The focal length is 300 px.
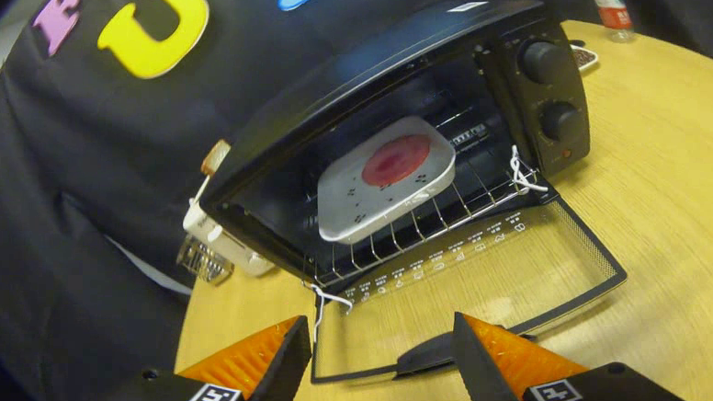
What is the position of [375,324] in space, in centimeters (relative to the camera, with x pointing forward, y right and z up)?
(25.4, 1.5, -13.2)

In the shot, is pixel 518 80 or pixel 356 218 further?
pixel 356 218

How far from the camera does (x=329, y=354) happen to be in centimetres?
25.3

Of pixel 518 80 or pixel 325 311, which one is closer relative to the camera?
pixel 518 80

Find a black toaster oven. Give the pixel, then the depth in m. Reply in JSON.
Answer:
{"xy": [432, 48], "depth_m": 0.155}

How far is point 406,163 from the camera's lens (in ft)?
0.999

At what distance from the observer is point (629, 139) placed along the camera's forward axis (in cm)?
21.0

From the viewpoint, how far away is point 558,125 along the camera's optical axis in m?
0.174

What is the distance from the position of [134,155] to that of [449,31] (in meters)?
0.785

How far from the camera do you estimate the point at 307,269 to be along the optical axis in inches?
11.61

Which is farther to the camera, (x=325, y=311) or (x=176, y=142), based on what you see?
(x=176, y=142)

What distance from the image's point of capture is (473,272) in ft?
0.781

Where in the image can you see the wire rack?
(432, 222)

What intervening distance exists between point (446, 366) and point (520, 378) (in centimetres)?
14.5

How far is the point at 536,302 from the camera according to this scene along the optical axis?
0.184 m

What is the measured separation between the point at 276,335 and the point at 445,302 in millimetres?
162

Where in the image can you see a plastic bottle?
[607, 1]

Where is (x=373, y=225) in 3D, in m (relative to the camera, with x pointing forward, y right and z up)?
(0.272, 0.015, -0.027)

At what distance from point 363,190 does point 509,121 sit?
0.168 m

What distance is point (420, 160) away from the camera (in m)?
0.297

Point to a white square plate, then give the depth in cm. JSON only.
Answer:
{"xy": [385, 179], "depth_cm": 30.3}
